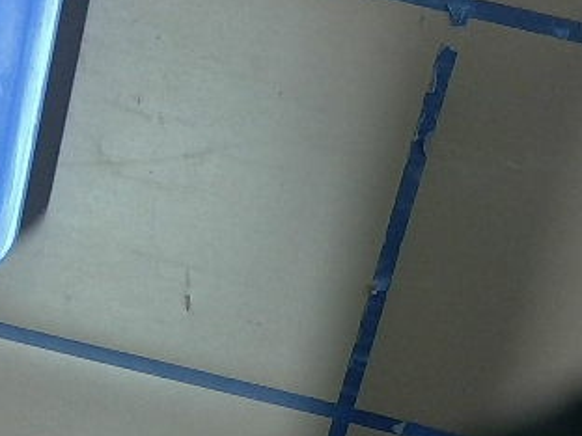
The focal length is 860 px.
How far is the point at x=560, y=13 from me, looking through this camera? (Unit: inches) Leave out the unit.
17.2
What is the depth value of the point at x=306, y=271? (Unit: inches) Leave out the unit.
19.0
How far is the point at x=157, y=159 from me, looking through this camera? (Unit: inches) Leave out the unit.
18.3
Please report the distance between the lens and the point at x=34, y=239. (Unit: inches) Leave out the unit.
19.0
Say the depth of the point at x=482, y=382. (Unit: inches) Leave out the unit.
19.6
